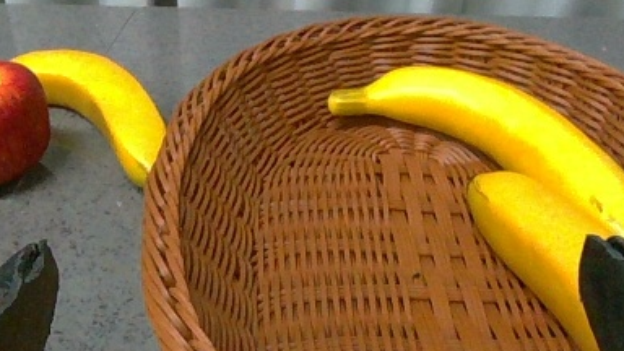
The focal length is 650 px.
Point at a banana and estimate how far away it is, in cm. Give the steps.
Pixel: (85, 82)
Edges: (84, 115), (126, 70)
Size in pixels = sqrt((126 - 84)^2 + (115 - 70)^2) = 62 px
Real size: about 4.0 cm
Depth = focal length * real size / size in pixels = 650 * 4.0 / 62 = 41.9 cm
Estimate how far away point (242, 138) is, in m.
0.367
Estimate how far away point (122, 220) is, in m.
0.354
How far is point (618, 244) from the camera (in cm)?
9.4
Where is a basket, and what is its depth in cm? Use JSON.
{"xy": [345, 329], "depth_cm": 27.5}
